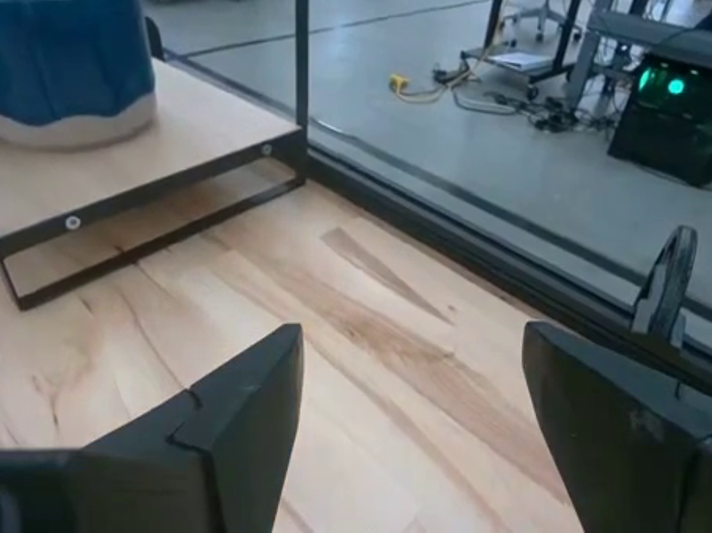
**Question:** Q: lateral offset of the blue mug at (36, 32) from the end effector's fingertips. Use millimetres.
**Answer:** The off-center distance of the blue mug at (36, 32) from the gripper centerline is 185 millimetres left.

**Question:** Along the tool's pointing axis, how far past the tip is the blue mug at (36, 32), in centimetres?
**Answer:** Along where the gripper points, the separation between its tips and the blue mug at (36, 32) is 19.6 centimetres.

